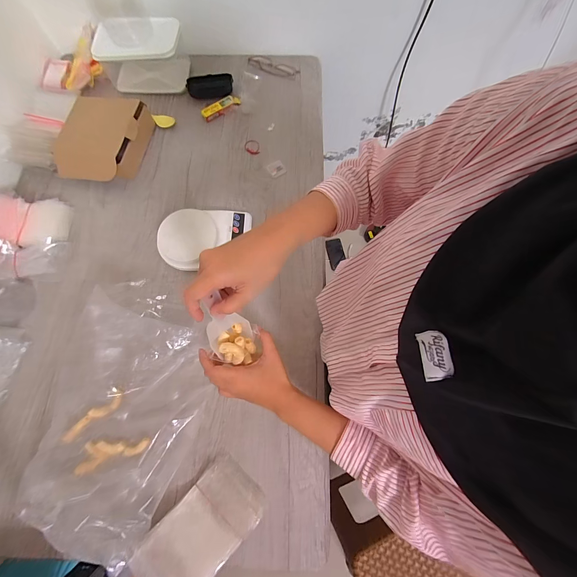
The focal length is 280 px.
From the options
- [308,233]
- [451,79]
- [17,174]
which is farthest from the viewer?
[451,79]

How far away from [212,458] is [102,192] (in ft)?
1.939

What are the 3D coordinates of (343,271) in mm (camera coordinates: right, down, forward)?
(72, -22, 358)

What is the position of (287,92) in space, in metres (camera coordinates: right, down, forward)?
(-0.003, -0.487, 0.687)

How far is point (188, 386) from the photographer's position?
48.5 centimetres

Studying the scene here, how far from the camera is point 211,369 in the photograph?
36.8 cm

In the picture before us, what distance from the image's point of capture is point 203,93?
0.677 metres

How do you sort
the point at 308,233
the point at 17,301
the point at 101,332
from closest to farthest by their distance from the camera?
the point at 308,233, the point at 101,332, the point at 17,301

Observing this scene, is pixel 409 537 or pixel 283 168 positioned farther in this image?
pixel 283 168

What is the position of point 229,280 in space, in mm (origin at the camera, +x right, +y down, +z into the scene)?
(-55, -7, 263)

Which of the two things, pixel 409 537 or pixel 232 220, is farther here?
pixel 232 220

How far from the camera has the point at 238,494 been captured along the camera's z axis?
44.1 centimetres

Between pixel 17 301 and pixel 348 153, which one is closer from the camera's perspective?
pixel 17 301

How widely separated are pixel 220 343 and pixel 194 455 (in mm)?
232

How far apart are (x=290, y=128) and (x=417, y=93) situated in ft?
1.664

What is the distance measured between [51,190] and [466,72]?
113.2cm

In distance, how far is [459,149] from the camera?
237 mm

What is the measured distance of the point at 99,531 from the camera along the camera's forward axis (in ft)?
1.285

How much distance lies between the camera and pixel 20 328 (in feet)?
1.741

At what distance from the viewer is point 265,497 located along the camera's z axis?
438 millimetres

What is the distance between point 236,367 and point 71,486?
336 mm

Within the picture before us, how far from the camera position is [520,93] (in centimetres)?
19.8

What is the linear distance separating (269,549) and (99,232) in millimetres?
659
